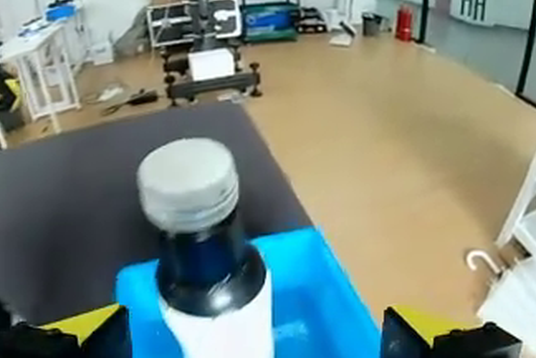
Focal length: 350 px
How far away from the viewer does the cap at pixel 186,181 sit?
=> The cap at pixel 186,181 sits about 13.3 centimeters away.
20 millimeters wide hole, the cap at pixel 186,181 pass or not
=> nope
